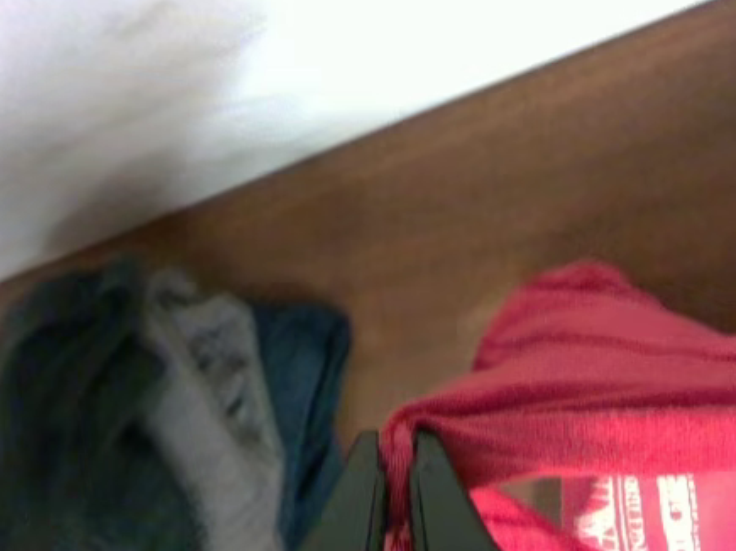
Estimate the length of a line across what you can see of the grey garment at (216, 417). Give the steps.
Real size ≈ 6.8 cm
Opposite edges: (147, 433), (269, 406)
Size in pixels = √((269 - 147)² + (433 - 406)²) = 125 px
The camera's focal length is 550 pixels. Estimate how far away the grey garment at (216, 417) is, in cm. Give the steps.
Distance = focal length · real size / size in pixels = 550 · 6.8 / 125 = 29.9 cm
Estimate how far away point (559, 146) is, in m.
0.340
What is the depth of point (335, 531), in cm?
6.2
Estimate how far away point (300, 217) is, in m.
0.408
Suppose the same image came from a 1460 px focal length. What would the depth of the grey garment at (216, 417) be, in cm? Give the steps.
Distance = focal length · real size / size in pixels = 1460 · 6.8 / 125 = 79.4 cm
